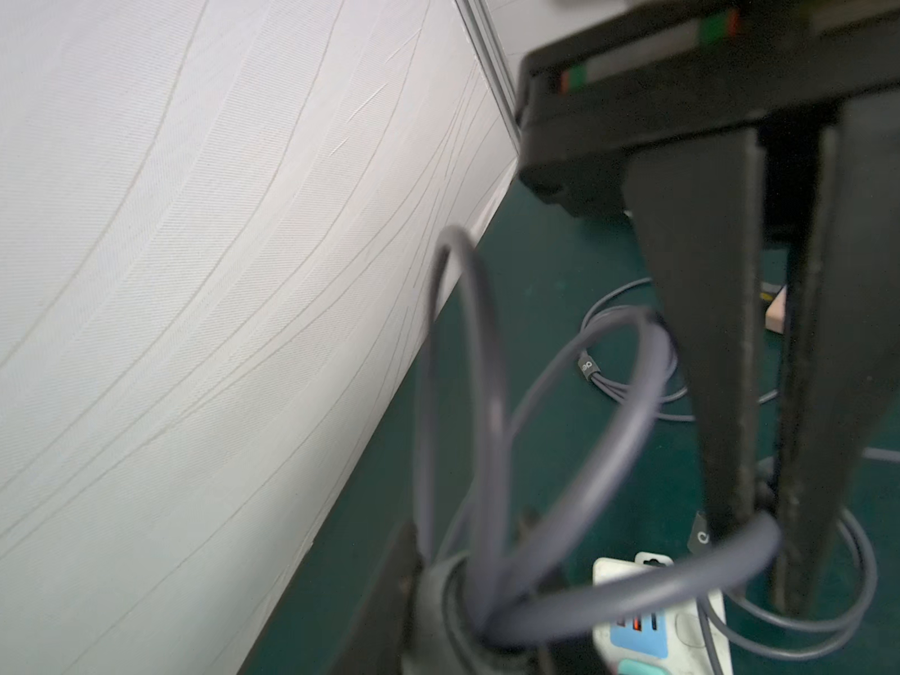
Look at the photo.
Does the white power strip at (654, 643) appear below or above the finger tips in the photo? below
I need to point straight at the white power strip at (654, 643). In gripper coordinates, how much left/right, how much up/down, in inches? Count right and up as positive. (5.0, -7.3)
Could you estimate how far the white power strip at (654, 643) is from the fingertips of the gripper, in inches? 9.2
